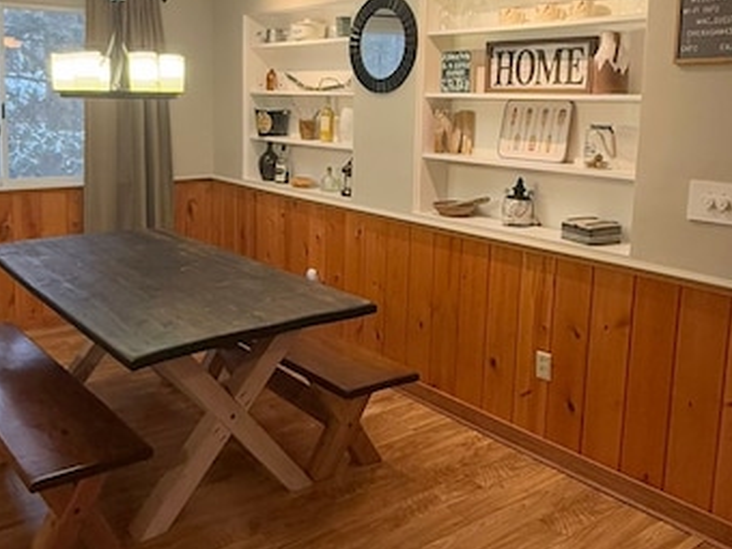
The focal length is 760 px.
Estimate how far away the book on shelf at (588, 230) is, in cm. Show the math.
Endpoints: (560, 231), (624, 231)
Physical size: about 24.9 cm
Size in pixels = 624 - 560 = 64 px
Distance = focal length * physical size / size in pixels = 760 * 24.9 / 64 = 295.7 cm
